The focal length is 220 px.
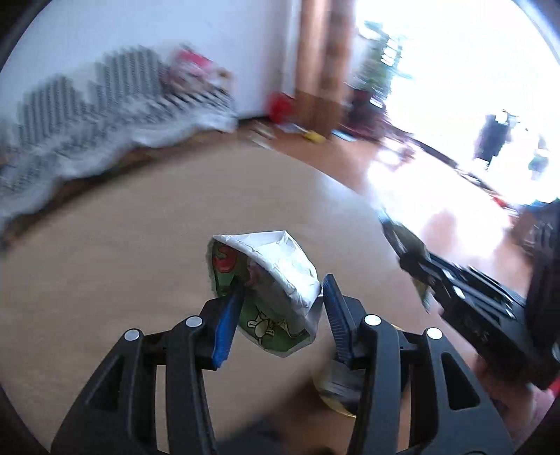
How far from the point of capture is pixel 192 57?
1.109 meters

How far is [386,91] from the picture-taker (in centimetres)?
204.7

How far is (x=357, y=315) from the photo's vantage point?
8.0 centimetres

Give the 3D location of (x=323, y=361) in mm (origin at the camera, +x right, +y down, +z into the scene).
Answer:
(49, 157, 214)

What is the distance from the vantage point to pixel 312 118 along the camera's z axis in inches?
79.09

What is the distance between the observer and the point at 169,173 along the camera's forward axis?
465mm

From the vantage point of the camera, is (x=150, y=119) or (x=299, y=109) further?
(x=299, y=109)

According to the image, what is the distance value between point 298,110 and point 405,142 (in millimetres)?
1325

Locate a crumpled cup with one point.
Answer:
[273,280]

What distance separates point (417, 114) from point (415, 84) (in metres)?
0.447

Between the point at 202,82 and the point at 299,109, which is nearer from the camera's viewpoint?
the point at 202,82

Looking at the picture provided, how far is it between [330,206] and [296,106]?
2.074m

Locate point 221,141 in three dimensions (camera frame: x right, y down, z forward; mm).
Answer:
(-502, -726, 1674)

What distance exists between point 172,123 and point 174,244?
0.930 meters

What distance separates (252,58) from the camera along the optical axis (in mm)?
1673

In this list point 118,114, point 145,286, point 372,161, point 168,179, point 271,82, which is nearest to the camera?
point 145,286

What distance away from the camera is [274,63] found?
1.867 meters

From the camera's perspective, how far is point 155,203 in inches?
14.96
